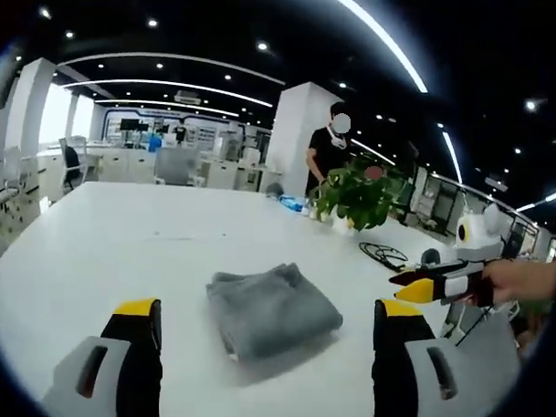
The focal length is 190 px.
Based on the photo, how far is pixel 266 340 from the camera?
0.661 ft

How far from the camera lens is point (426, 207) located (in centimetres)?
485.2

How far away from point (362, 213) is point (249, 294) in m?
0.578

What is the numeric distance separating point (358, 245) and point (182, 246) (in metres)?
0.652

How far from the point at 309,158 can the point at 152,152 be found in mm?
2463

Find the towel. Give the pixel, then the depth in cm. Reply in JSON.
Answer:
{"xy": [272, 311], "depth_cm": 24.4}

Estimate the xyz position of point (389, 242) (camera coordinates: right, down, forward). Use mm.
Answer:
(585, 172, 886)

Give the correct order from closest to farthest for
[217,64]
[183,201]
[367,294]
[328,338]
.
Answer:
[328,338]
[367,294]
[183,201]
[217,64]

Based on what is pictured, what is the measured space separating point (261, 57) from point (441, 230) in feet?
21.175

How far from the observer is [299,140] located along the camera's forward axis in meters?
3.255

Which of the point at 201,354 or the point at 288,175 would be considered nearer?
the point at 201,354

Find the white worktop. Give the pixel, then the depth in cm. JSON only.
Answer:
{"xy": [128, 239], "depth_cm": 38.4}

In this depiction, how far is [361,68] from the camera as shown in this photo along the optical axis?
7.852ft

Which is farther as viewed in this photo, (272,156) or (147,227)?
(272,156)

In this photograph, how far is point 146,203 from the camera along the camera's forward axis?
0.632m

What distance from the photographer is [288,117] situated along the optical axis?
3.556 meters

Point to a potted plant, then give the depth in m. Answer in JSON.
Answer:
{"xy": [361, 193], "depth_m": 0.717}

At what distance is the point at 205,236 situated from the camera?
1.722 ft

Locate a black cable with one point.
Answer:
(383, 255)

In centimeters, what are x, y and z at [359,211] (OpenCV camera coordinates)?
(31.8, 0.9, 71.4)

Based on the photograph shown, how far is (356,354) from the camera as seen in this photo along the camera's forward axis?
235 millimetres
